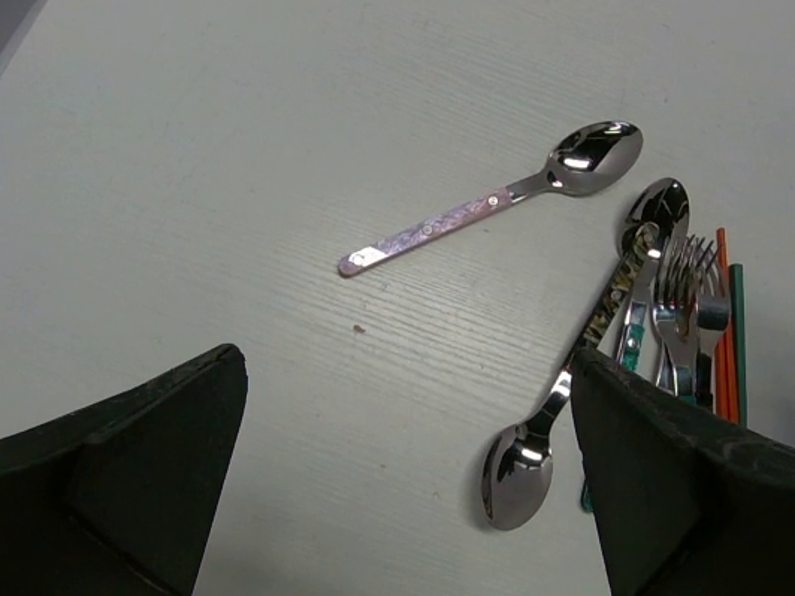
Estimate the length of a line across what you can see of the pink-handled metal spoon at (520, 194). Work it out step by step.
Real size ~ 17.3 cm
Endpoints: (394, 258), (641, 134)
Apparent size = sqrt((641 - 394)**2 + (258 - 134)**2) = 276 px
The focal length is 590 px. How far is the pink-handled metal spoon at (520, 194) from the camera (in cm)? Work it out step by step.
Depth = focal length * real size / apparent size = 590 * 17.3 / 276 = 37.0 cm
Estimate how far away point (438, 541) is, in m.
0.33
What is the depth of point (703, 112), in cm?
41.4
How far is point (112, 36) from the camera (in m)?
0.36
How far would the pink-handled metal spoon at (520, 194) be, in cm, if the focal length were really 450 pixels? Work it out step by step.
Depth = focal length * real size / apparent size = 450 * 17.3 / 276 = 28.2 cm
